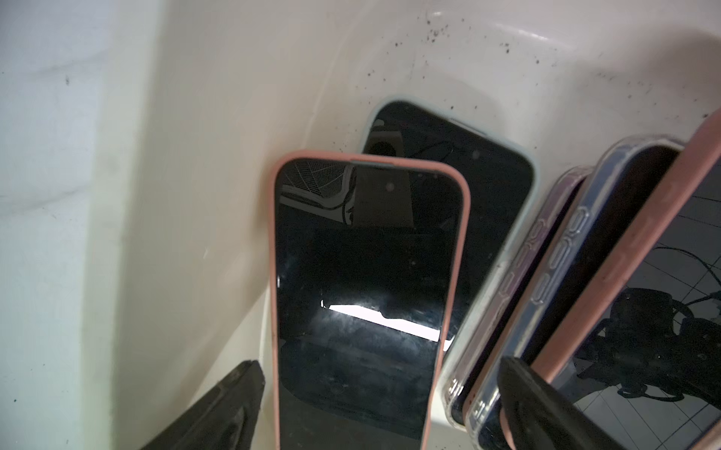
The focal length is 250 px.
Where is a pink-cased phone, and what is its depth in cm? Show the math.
Pixel: (367, 295)
Edge pixels: (269, 300), (453, 300)
Size in pixels = 453 − 269 = 184 px
Actual size ≈ 8.1 cm
Depth = focal length × actual size / size in pixels = 250 × 8.1 / 184 = 11.0 cm
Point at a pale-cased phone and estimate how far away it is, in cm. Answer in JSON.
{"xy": [487, 187], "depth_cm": 10.7}
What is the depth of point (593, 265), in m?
0.10
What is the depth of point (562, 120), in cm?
11.7
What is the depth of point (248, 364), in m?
0.09
